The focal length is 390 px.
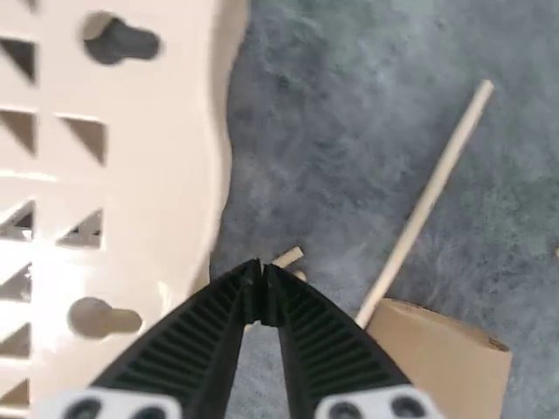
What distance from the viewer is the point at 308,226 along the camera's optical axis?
0.179m

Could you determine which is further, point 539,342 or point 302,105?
point 539,342

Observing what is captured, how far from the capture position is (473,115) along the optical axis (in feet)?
0.563

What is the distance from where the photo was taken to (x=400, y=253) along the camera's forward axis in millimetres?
182

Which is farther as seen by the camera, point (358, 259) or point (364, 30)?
point (358, 259)

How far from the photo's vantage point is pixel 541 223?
0.609 feet

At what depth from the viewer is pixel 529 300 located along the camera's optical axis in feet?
0.635

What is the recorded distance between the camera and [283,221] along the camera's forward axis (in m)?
0.177

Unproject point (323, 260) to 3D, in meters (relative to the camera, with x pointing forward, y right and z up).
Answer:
(0.183, 0.016, -0.024)

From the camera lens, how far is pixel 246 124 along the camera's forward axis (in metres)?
0.167

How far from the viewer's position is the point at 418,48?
165mm

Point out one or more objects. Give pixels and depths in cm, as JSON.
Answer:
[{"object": "longer chopstick", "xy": [429, 201], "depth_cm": 17.8}, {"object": "paper cup", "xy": [437, 348], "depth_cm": 14.7}]

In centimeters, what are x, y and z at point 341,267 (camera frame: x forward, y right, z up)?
(18.4, 2.5, -2.7)

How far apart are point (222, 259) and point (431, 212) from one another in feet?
0.323

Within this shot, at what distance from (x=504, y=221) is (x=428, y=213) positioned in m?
0.037

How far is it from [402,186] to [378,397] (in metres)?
0.117

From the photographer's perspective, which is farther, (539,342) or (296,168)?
(539,342)

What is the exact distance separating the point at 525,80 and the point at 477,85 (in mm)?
22
